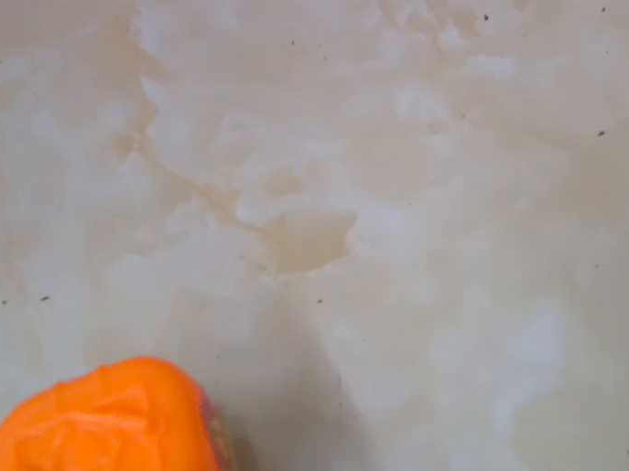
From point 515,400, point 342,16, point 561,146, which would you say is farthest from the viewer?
point 342,16

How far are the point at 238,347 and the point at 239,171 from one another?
0.139 feet

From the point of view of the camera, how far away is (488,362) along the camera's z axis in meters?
0.116

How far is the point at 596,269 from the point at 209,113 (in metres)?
0.099

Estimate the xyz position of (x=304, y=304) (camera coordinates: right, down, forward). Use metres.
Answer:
(-0.001, 0.014, 0.129)

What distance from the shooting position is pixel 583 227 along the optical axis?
0.128m

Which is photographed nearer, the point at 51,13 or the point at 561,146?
the point at 561,146

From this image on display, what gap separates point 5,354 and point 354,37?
0.357 feet

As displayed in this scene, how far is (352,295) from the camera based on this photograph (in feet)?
0.420

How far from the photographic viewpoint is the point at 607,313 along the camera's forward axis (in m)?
0.117

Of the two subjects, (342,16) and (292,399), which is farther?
(342,16)

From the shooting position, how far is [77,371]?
0.128m

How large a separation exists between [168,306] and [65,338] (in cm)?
2.2

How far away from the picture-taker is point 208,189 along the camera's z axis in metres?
0.148

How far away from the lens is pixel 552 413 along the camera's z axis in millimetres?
109

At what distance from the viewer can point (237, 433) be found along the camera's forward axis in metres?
0.117

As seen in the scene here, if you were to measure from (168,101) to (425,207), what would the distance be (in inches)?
2.83

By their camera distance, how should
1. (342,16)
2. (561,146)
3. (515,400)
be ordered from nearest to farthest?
(515,400)
(561,146)
(342,16)

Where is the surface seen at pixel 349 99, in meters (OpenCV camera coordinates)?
(0.010, -0.032, 0.156)

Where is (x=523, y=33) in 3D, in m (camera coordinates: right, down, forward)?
(0.056, -0.049, 0.159)

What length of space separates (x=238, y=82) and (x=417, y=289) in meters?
0.072

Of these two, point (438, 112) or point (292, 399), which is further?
point (438, 112)

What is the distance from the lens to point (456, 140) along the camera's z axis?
5.70 inches
